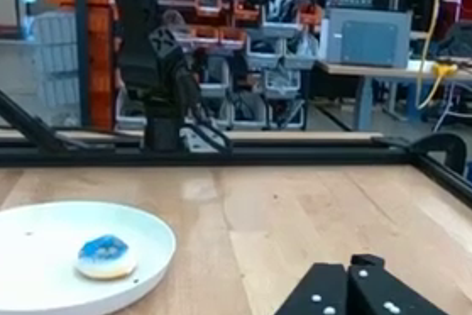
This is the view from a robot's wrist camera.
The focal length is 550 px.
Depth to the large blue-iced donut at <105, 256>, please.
Roughly 44.3 centimetres.
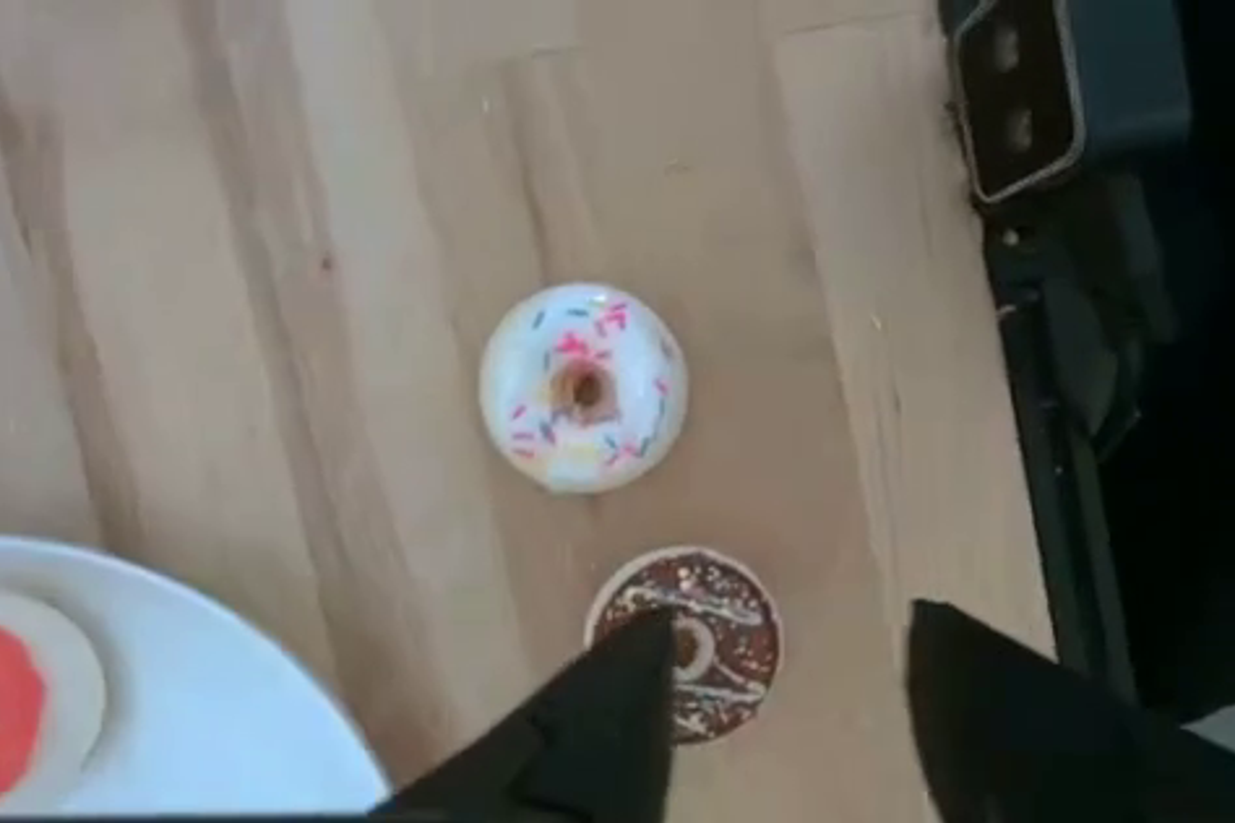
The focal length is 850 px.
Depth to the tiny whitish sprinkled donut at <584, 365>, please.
Roughly 19.7 centimetres.
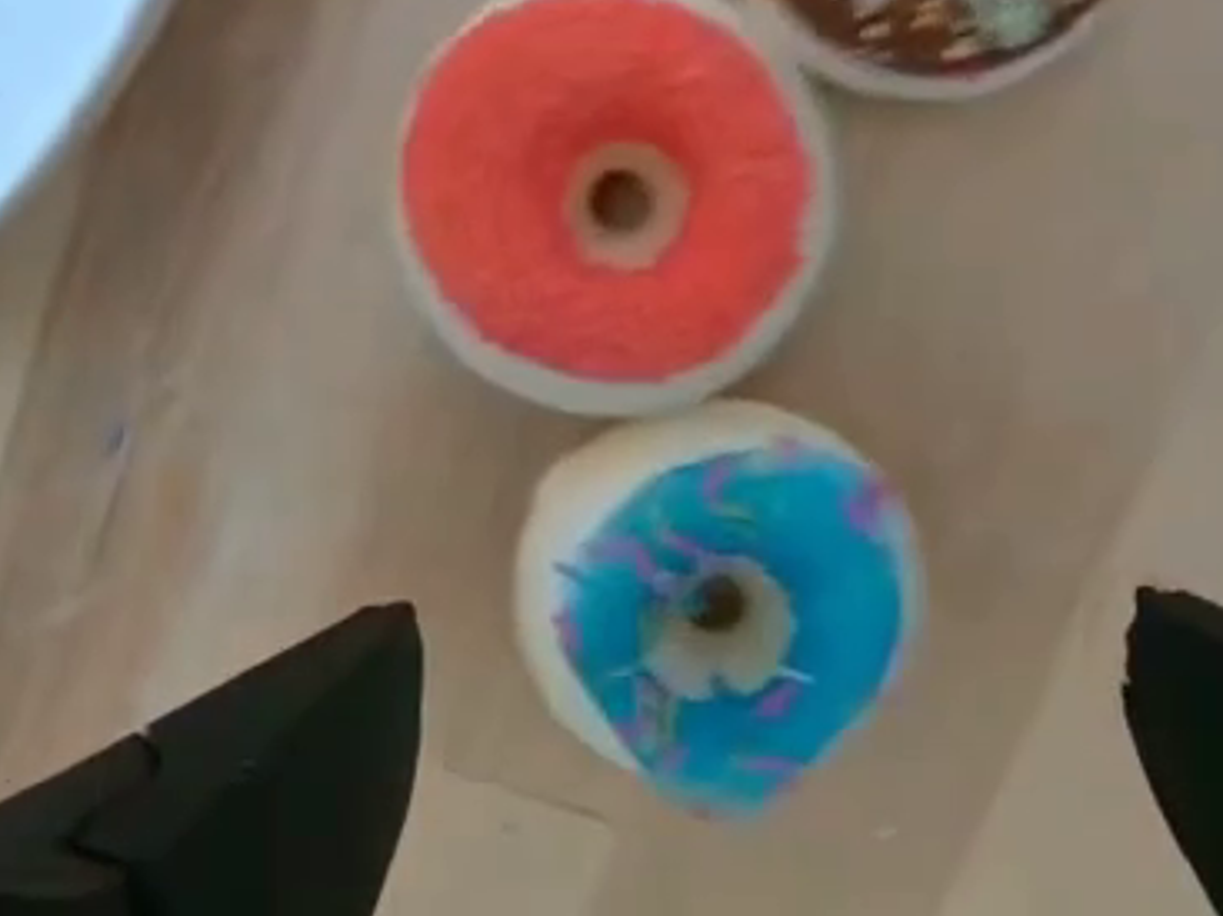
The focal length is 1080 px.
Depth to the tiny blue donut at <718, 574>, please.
Roughly 12.5 centimetres.
